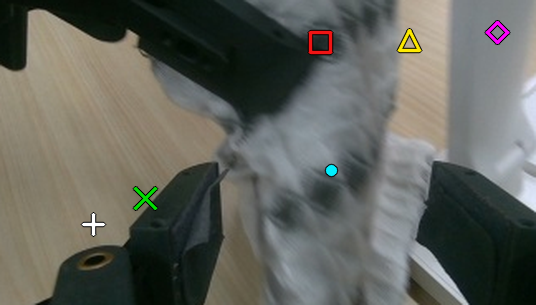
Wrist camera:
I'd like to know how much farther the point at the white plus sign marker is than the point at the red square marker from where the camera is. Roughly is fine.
Close to 9 cm.
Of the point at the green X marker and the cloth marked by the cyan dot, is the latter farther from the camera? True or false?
False.
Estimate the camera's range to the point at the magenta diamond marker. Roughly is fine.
Its depth is about 10 cm.
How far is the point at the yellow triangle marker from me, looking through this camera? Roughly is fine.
That's 27 cm.
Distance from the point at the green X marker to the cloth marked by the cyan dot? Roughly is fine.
Best guess: 13 cm.
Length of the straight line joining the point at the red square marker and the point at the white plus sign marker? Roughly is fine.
About 15 cm.
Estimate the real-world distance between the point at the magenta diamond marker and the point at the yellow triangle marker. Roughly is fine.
About 18 cm, straight-line.
